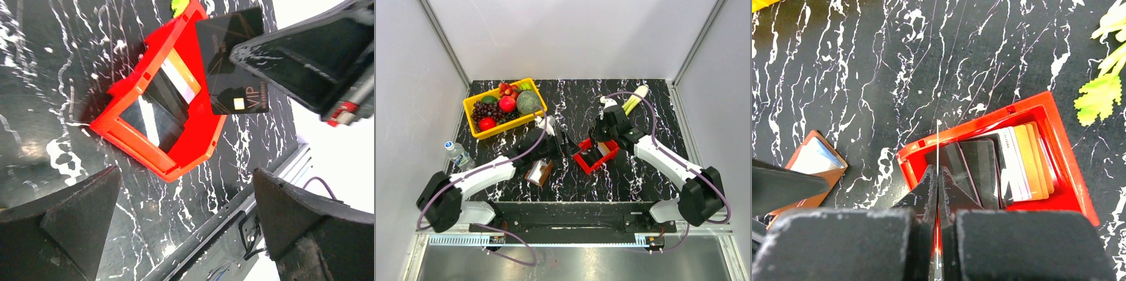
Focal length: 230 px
Q1. Taking 400 mm as the threshold, is the black card seen at [218, 76] beyond it from the camera? Write 1 for yes and 0 for no.
A1. 0

Q2. Guess how far the spot at [320, 124] is from the lens.
A2. 652 mm

Q3. Tell me the distance from the camera to the spot at [201, 215].
A3. 369 mm

